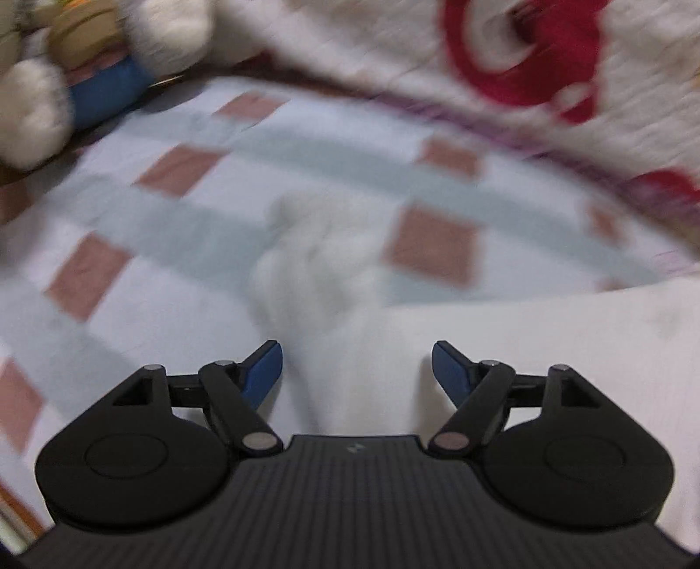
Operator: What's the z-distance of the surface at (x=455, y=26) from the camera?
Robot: 11.6 in
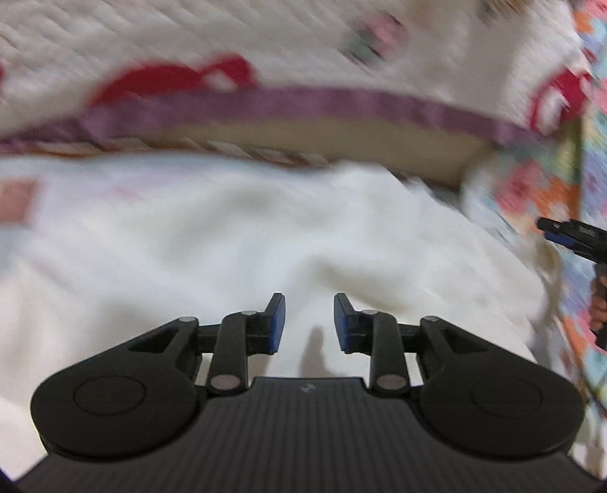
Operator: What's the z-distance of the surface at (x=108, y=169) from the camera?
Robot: 9.3 in
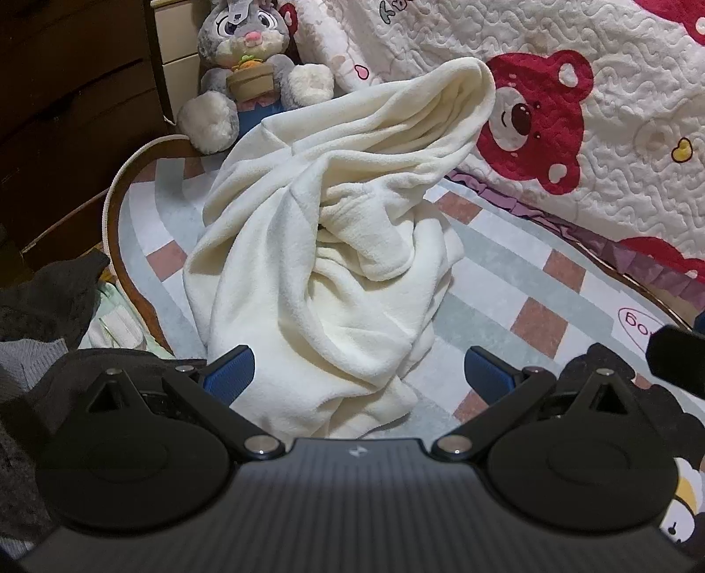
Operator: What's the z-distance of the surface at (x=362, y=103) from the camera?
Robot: 11.6 in
